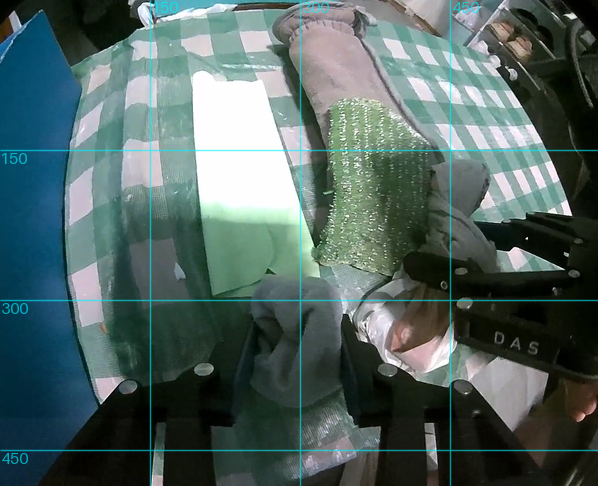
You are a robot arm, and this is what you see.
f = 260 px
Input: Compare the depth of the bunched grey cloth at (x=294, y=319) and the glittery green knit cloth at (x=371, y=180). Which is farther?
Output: The glittery green knit cloth.
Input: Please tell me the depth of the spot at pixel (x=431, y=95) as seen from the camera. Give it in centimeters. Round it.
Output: 24 centimetres.
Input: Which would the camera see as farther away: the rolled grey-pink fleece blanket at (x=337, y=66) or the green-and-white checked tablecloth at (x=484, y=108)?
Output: The green-and-white checked tablecloth.
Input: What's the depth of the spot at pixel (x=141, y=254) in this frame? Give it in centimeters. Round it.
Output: 12 centimetres.
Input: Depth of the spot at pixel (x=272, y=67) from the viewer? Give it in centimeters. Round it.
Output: 20 centimetres.
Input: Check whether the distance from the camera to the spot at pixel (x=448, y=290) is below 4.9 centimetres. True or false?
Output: False.
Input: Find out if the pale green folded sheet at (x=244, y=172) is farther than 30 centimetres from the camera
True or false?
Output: False.
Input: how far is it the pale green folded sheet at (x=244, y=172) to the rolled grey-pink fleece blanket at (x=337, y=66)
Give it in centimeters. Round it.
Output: 10 centimetres.
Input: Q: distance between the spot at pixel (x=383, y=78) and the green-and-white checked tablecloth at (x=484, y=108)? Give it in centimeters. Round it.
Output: 23 centimetres.
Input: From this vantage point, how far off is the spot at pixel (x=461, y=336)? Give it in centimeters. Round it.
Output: 9 centimetres.
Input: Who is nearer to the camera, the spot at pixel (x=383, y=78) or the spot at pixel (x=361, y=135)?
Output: The spot at pixel (x=361, y=135).
